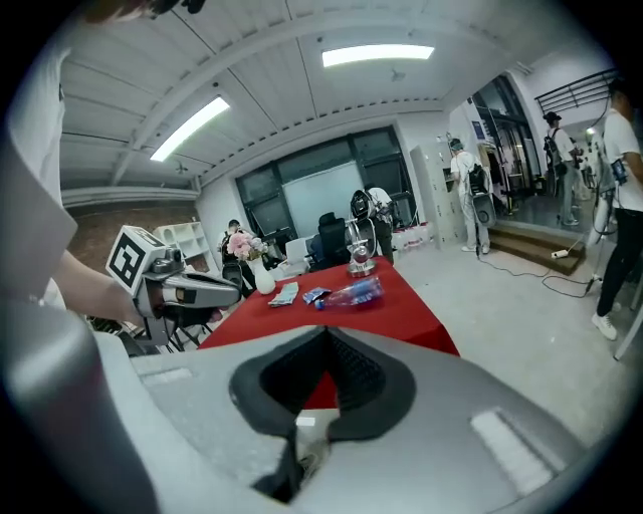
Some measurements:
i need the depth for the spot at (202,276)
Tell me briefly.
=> The spot at (202,276) is at a depth of 20.6 cm.
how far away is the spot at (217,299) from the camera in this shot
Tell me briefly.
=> The distance between the lens and the spot at (217,299) is 17.6 cm.
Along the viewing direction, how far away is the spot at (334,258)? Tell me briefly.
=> The distance between the lens and the spot at (334,258) is 230.0 cm.
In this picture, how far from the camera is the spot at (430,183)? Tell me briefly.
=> Seen from the camera, the spot at (430,183) lies at a depth of 205.1 cm.
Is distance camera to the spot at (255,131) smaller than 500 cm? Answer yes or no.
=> Yes
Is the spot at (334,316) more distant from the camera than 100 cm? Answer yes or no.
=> No
